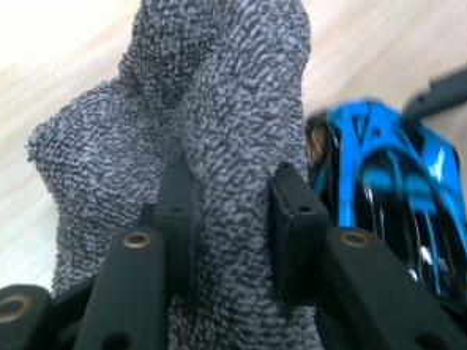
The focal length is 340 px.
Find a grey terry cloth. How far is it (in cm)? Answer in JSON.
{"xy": [199, 100], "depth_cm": 8.6}
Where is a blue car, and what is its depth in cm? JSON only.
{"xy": [382, 175], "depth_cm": 14.8}
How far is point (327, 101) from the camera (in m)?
0.191
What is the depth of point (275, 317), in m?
0.074
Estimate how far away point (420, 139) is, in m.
0.163
